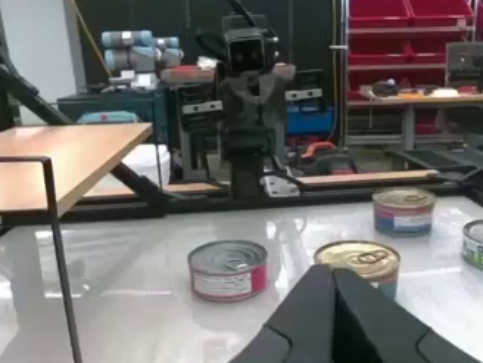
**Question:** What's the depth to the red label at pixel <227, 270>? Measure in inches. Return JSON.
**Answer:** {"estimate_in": 19.0}

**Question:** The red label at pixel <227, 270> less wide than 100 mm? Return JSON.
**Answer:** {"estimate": true}

